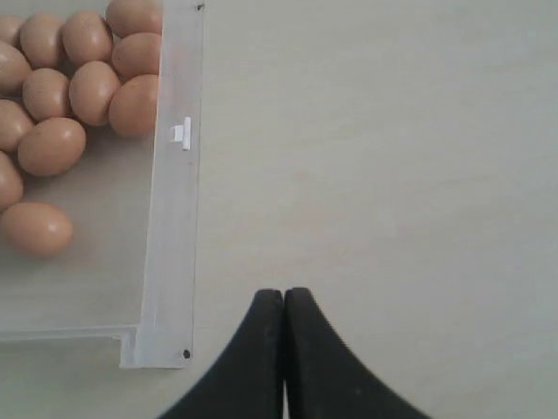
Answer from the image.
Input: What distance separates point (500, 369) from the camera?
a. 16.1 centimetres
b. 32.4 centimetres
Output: b
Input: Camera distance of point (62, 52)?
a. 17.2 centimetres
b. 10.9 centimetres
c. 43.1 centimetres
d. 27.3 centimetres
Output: c
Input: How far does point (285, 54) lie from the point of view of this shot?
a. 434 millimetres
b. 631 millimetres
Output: a
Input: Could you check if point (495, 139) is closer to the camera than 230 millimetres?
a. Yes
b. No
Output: b
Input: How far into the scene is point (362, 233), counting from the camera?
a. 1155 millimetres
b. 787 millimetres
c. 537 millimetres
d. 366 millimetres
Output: d
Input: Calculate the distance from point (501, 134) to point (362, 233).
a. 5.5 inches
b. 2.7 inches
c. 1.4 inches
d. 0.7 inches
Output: a
